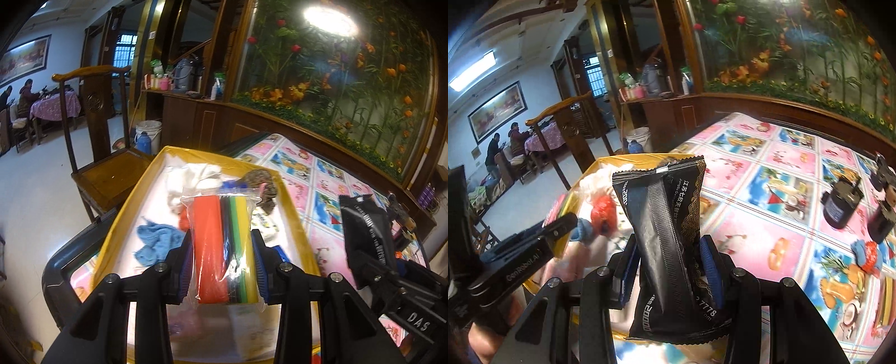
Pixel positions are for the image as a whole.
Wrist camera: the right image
[request] Looking at this photo, what's the depth of the upright black packet located at (663,202)?
(A) 448 millimeters
(B) 101 millimeters
(C) 166 millimeters
(D) 272 millimeters
[reply] (B)
[request] quick q: pixel (560,84) farther from cam than pixel (707,147)?
(A) Yes
(B) No
[reply] (A)
[request] Who's closer to the camera, pixel (736,202) or pixel (700,76)?
(A) pixel (736,202)
(B) pixel (700,76)
[reply] (A)
[request] What's the distance from my viewpoint to pixel (622,74)?
(A) 2950 millimeters
(B) 1687 millimeters
(C) 964 millimeters
(D) 551 millimeters
[reply] (B)
